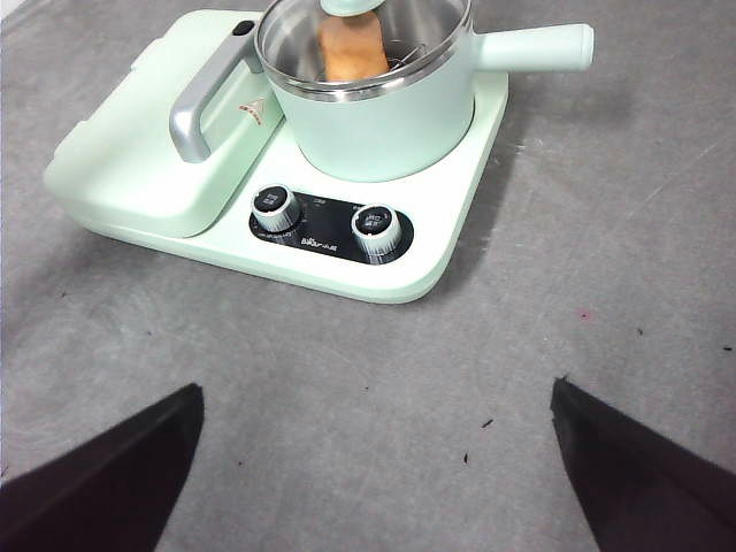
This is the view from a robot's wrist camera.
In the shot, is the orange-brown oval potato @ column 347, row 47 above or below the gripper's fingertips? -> In the shot, the orange-brown oval potato @ column 347, row 47 is above the gripper's fingertips.
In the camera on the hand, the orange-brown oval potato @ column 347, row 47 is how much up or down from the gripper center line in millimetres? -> Go 89 millimetres up.
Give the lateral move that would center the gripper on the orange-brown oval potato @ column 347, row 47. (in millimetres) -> That's 21 millimetres to the left.
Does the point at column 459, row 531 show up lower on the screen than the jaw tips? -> Yes.
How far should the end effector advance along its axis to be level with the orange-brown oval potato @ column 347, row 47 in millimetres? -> Something like 300 millimetres.
